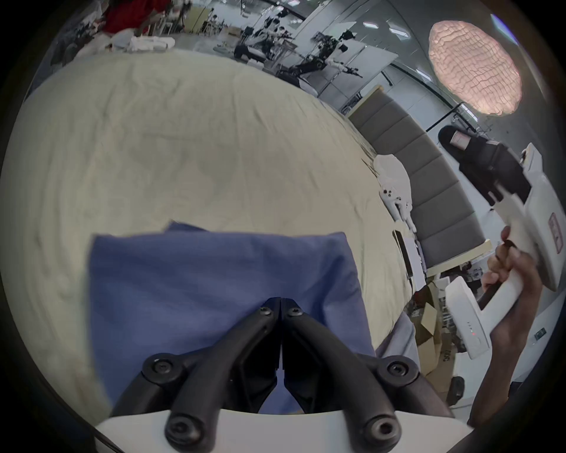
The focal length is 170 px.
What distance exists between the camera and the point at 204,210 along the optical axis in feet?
0.54

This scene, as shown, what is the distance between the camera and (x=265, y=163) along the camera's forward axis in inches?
10.02

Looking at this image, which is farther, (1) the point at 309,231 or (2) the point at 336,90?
(2) the point at 336,90

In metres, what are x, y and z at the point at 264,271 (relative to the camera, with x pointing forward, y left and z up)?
(0.136, 0.016, -0.037)

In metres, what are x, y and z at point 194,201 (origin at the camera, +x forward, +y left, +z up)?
(0.162, 0.095, 0.027)

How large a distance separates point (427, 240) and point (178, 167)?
0.97m

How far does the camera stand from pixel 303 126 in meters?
0.43

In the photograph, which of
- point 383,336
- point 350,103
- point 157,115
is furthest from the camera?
point 350,103

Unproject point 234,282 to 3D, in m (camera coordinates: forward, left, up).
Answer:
(0.124, 0.039, -0.044)

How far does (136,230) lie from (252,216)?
0.421 ft

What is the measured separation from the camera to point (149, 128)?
0.16 meters

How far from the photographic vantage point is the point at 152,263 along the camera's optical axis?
95 millimetres

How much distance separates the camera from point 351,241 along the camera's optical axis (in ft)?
0.97

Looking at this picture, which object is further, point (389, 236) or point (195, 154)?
point (389, 236)

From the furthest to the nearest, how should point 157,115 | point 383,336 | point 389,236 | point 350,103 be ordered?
1. point 350,103
2. point 389,236
3. point 383,336
4. point 157,115

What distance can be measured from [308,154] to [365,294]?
312mm

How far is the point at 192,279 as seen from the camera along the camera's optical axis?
10.9cm

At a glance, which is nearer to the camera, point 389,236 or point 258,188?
point 258,188

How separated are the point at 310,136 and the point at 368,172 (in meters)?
0.31

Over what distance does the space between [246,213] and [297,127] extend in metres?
0.33

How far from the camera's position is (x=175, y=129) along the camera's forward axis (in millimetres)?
184

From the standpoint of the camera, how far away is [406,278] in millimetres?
392

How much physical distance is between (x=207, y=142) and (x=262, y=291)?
0.701 feet
